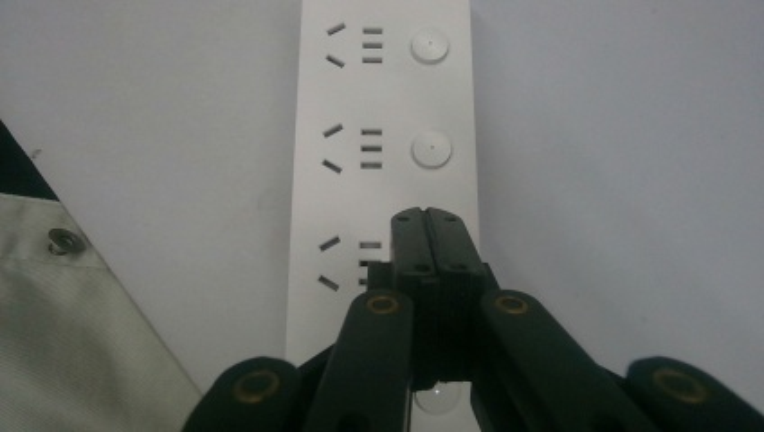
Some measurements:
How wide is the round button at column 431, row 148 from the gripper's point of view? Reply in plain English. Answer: The real-world width of the round button at column 431, row 148 is close to 0.015 m.
